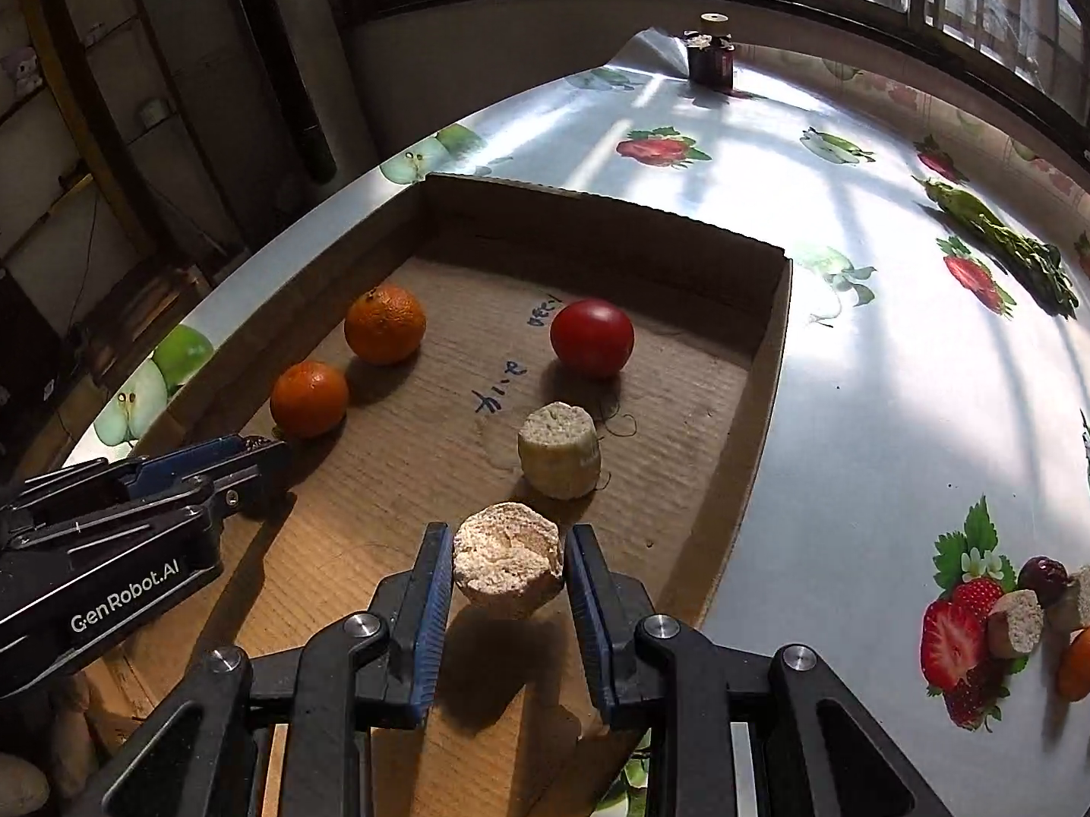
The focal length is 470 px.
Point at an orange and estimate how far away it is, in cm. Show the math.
Pixel: (383, 327)
Edges: (352, 349), (419, 302)
Span in pixels = √((419 - 352)² + (349 - 302)²) = 82 px
Real span ≈ 3.5 cm
Depth = focal length × real span / span in pixels = 470 × 3.5 / 82 = 20.1 cm
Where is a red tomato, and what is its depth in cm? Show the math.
Pixel: (589, 334)
Edges: (554, 318), (629, 356)
Span in pixels = √((629 - 554)² + (356 - 318)²) = 84 px
Real span ≈ 3.1 cm
Depth = focal length × real span / span in pixels = 470 × 3.1 / 84 = 17.3 cm
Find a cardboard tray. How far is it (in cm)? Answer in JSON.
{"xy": [513, 755], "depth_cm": 10.8}
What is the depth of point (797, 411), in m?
0.16
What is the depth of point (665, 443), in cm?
16.1
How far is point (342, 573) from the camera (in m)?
0.15
